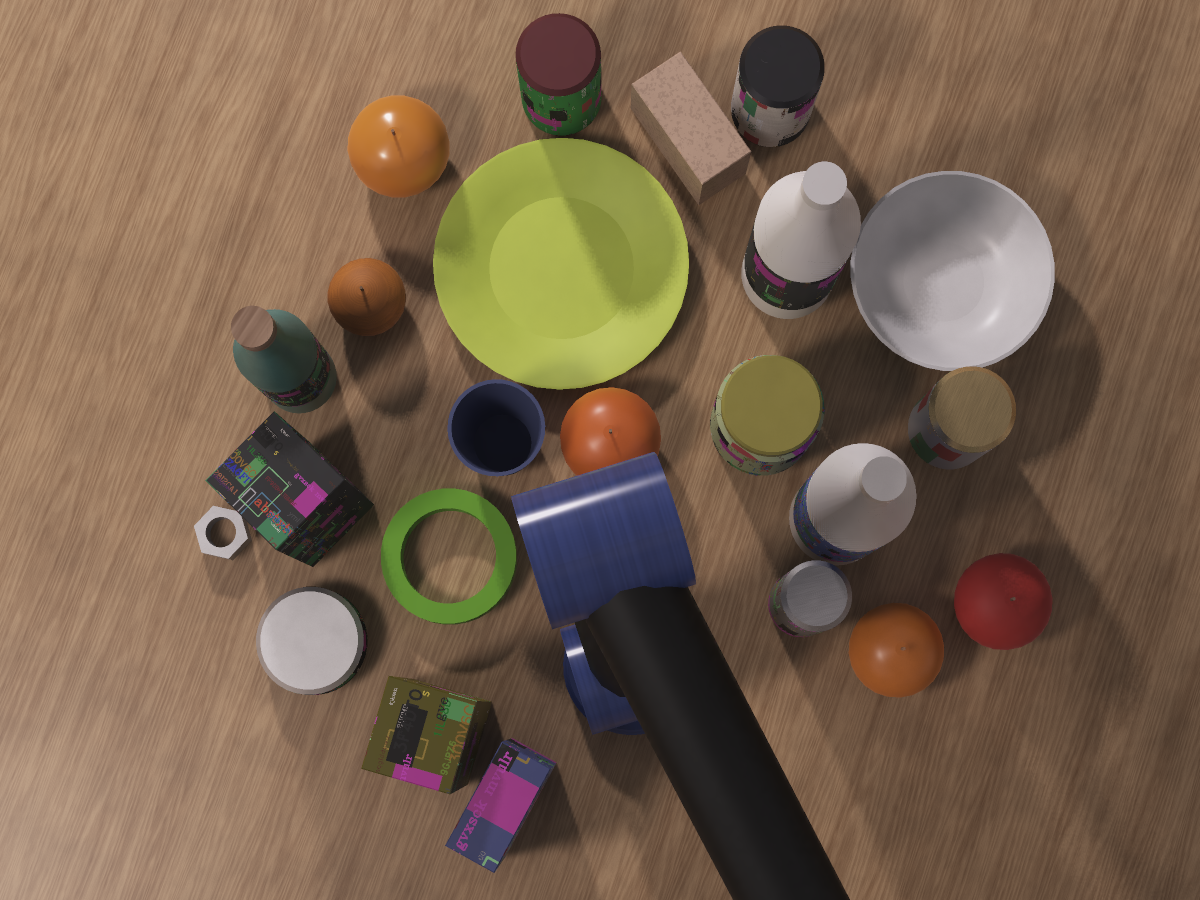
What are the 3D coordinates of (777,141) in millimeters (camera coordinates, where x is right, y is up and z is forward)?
(145, 251, 1719)

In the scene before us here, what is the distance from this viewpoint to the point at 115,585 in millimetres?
1700

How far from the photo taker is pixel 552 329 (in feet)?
5.640

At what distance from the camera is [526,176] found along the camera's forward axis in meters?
1.725

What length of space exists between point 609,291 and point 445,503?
220mm

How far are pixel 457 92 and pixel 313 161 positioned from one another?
0.433 ft

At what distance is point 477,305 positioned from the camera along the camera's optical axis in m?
1.715

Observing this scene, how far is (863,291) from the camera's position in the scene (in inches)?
66.75

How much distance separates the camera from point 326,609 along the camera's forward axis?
1662mm

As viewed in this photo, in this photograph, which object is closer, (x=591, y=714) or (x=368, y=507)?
(x=591, y=714)

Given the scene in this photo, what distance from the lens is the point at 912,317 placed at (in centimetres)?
171.8

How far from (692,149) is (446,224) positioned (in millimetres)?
209

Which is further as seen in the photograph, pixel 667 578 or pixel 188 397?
pixel 188 397

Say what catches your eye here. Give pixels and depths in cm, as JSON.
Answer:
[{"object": "bottle", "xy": [852, 504], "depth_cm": 147.0}, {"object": "can", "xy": [776, 85], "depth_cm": 162.1}]

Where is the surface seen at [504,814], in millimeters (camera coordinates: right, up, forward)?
(-69, -262, 1517)

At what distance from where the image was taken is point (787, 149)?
1.740 meters

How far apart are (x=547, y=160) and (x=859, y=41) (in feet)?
0.916

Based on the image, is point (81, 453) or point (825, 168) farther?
point (81, 453)
